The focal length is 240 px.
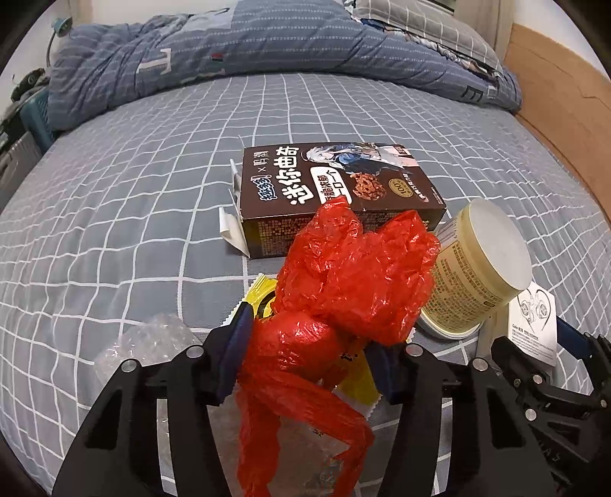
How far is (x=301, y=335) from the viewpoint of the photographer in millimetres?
88

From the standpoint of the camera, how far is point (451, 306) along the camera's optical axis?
0.119 m

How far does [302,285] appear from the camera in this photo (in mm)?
98

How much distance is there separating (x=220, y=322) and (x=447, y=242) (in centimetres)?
14.9

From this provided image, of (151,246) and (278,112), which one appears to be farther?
(278,112)

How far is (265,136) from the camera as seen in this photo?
29.4cm

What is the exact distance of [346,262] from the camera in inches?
3.63

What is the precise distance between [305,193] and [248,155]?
0.068 meters

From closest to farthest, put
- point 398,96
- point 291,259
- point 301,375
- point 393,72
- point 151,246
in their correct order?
point 301,375, point 291,259, point 151,246, point 398,96, point 393,72

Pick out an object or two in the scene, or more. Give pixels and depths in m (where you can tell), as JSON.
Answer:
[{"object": "brown cookie box", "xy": [336, 183], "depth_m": 0.152}, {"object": "yellow wrapper", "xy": [261, 292], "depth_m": 0.151}, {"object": "crumpled red plastic bag", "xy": [351, 279], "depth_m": 0.086}, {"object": "rumpled blue duvet", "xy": [229, 49]}]

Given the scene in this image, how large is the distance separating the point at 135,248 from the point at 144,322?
0.240 ft

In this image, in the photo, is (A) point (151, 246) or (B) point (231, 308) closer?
(B) point (231, 308)

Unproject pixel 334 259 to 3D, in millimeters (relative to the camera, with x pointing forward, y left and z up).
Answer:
(97, -13, -3)

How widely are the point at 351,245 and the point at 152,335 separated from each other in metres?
0.141

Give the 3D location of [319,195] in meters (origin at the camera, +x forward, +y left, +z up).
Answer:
(0.145, -0.010, 0.035)

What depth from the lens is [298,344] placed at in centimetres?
8.7

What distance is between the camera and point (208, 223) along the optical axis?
0.623 feet

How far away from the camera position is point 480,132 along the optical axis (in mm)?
417
